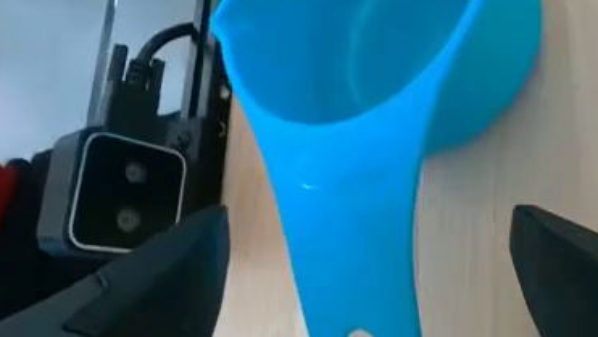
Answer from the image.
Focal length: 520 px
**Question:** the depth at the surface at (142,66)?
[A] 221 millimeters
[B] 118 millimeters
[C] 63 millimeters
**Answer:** [A]

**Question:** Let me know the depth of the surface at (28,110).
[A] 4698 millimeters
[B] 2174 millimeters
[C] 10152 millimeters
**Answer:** [B]

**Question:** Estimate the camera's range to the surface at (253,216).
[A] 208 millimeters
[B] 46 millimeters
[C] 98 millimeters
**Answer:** [A]

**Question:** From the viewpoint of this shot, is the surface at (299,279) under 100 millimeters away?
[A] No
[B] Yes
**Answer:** [A]

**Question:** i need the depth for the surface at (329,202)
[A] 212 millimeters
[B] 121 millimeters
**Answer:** [B]

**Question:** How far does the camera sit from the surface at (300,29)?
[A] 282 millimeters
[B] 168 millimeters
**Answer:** [B]

